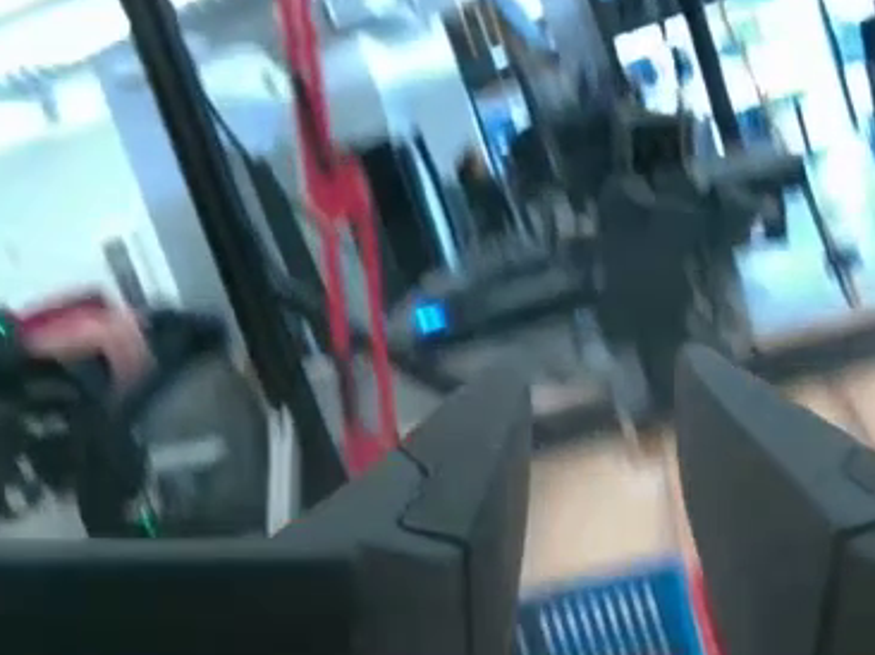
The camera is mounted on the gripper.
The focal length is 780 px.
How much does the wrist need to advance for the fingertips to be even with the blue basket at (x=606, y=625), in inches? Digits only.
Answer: 7.3
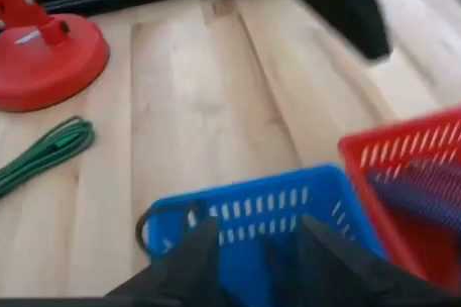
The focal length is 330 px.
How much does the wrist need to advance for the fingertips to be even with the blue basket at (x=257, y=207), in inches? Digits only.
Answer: 3.3
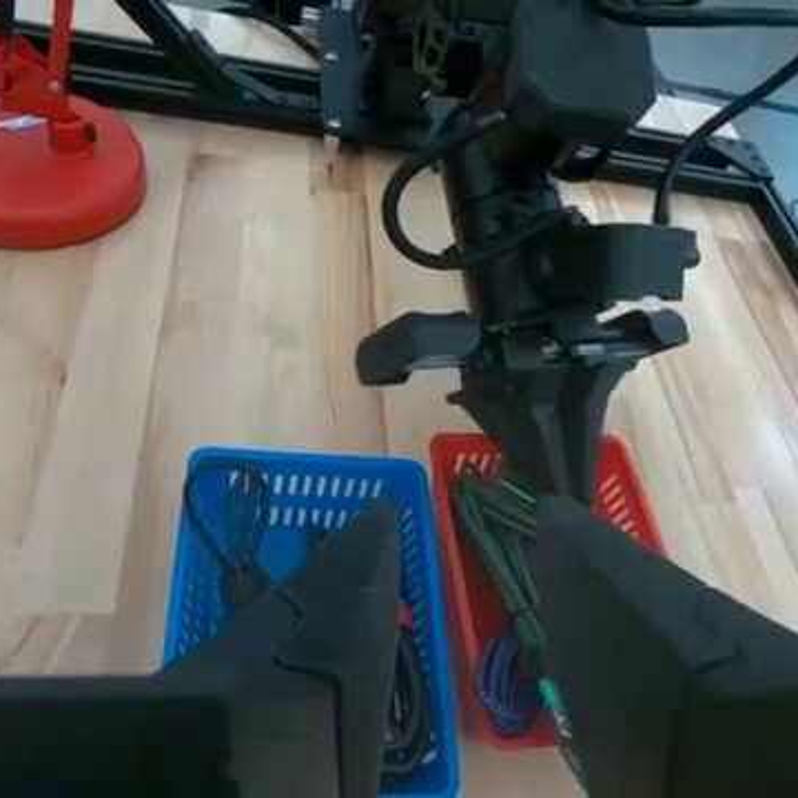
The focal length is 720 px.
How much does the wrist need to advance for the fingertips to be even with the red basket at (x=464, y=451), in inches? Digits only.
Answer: 9.8
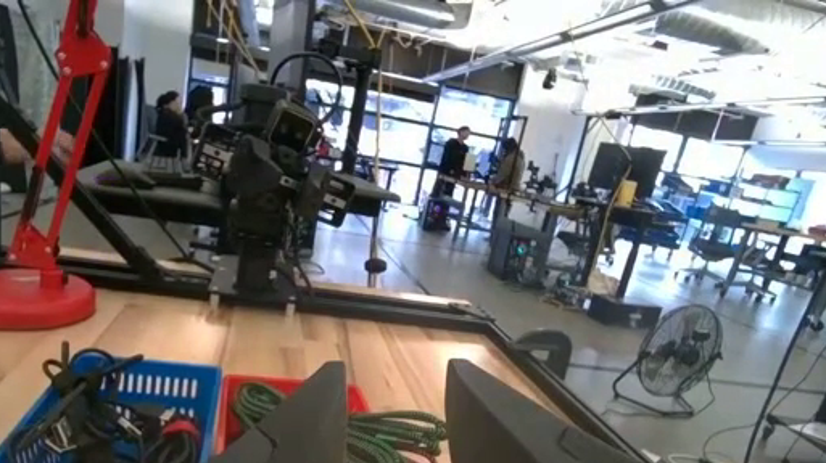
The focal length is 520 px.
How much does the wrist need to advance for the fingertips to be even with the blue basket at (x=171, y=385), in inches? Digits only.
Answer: 10.6
